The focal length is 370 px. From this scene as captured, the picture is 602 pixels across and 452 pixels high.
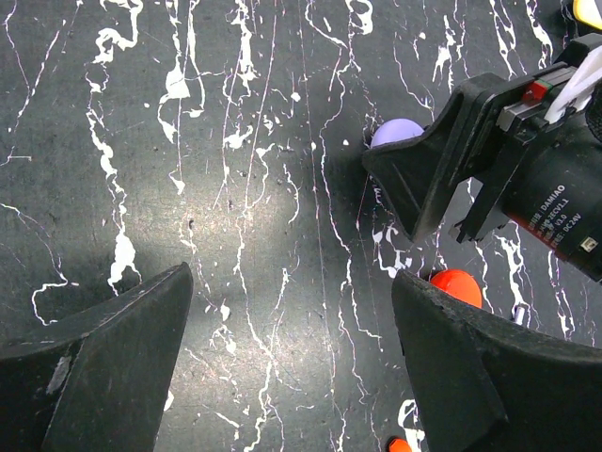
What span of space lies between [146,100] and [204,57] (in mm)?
47

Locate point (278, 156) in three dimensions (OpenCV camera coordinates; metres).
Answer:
(-0.010, -0.049, 0.250)

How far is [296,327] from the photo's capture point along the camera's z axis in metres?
0.248

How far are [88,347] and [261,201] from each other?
0.174m

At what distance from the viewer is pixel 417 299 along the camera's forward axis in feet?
0.386

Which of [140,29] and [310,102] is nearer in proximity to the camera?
[140,29]

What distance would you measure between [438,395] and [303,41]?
0.245 metres

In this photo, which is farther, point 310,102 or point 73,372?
point 310,102

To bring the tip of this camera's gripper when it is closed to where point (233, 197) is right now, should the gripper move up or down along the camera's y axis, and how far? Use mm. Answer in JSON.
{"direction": "up", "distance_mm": 39}

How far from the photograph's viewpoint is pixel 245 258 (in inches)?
9.34

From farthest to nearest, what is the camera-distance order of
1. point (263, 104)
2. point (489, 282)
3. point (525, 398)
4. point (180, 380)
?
point (489, 282) > point (263, 104) > point (180, 380) > point (525, 398)

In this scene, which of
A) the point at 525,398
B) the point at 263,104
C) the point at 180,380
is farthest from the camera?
the point at 263,104

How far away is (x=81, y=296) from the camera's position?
0.201 m

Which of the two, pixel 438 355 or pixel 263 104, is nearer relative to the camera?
pixel 438 355

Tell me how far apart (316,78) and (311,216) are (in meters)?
0.100

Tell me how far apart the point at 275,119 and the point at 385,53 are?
11.4 cm

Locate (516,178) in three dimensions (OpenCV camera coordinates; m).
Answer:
(0.106, -0.024, 0.174)

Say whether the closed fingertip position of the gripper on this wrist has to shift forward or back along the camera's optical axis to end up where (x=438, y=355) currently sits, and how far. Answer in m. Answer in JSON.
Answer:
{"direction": "back", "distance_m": 0.049}

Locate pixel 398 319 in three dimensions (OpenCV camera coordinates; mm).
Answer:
(39, 34, 139)

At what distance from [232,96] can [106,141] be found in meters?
0.082

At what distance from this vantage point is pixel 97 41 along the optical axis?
0.693ft

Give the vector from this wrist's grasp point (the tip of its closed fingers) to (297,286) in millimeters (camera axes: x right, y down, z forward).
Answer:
(4, 20, 101)

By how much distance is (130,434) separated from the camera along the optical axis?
9.6 centimetres

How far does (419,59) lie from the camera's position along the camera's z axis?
0.997ft

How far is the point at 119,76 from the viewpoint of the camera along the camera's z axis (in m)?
0.215

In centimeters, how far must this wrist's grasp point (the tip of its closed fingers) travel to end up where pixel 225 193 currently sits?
10.4

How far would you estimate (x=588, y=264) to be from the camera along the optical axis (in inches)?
6.50
